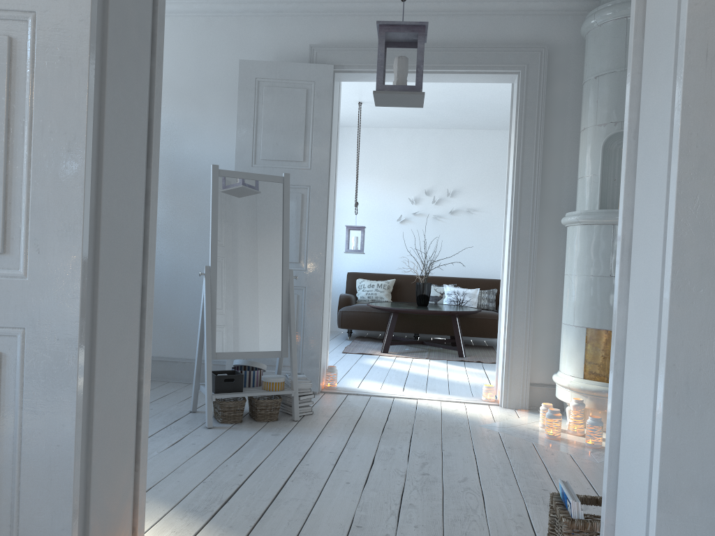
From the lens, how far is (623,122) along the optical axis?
3.69 m

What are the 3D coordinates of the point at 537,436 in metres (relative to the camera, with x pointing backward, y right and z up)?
(-3.59, 1.04, -0.91)

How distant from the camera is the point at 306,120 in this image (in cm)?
438

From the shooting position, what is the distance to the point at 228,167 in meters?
4.58

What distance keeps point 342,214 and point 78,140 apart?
23.4ft

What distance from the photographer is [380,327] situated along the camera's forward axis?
7460mm

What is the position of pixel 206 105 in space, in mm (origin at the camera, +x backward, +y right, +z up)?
(-4591, -1121, 1288)

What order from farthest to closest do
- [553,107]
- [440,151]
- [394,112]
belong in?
1. [440,151]
2. [394,112]
3. [553,107]

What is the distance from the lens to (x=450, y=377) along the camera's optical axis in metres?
5.42

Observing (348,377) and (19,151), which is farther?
(348,377)

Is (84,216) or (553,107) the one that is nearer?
(84,216)

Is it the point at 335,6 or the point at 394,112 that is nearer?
the point at 335,6

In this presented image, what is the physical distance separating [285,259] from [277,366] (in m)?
0.70

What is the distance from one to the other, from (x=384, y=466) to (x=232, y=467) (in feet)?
2.32

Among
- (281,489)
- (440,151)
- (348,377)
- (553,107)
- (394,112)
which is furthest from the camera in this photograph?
(440,151)

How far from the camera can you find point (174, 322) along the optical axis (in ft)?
15.3

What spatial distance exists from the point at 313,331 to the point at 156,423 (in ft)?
4.34

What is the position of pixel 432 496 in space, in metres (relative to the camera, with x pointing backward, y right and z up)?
(-2.57, 0.31, -0.90)

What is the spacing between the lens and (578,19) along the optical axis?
13.9ft

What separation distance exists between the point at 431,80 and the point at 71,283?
3.63 m

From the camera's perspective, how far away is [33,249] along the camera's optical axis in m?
1.41

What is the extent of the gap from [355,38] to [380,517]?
3.37 meters

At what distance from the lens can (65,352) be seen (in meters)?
1.42
